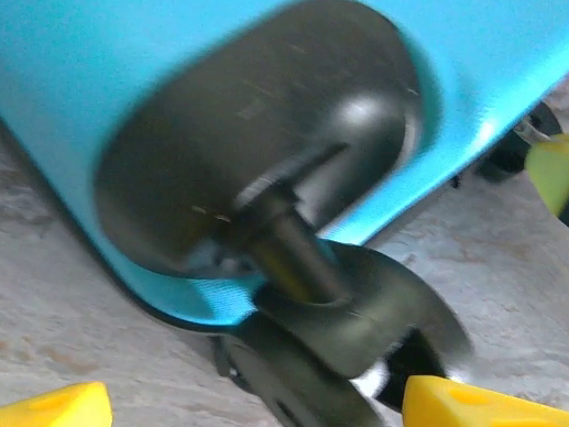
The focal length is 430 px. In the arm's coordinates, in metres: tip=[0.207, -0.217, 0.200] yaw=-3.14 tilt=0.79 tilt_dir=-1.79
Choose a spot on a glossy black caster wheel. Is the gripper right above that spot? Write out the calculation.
Glossy black caster wheel: pixel (363, 339)
Where the gripper would land: (187, 390)
Offset right in the image: about 0.024 m
Offset up in the image: about 0.014 m
Image right, in the arm's axes = (cos(yaw), sin(yaw)) = (cos(-3.14), sin(-3.14)) = (-1.000, -0.002)
Image up, in the arm's axes = (-sin(yaw), cos(yaw)) = (0.002, -1.000)
Move = offset right * image right + offset up * image up = 0.024 * (-1.000, -0.002) + 0.014 * (0.002, -1.000) = (-0.024, -0.014) m
Target = tip + move = (0.207, -0.217) + (-0.024, -0.014) = (0.183, -0.231) m
Length of the move = sqrt((-0.024)^2 + (-0.014)^2) = 0.028 m
Lined up (within 0.02 m)? 0.028 >= 0.02, so no
